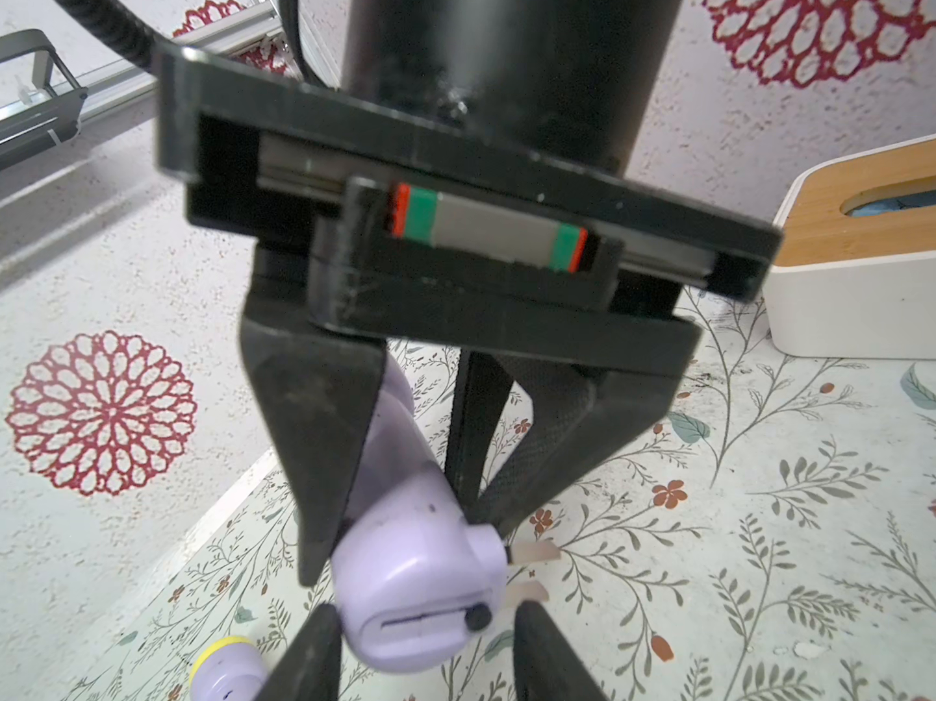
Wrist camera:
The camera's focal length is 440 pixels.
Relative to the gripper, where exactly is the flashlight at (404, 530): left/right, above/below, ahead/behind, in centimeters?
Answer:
0.7 centimetres left, 1.8 centimetres up and 0.7 centimetres forward to reach the flashlight at (404, 530).
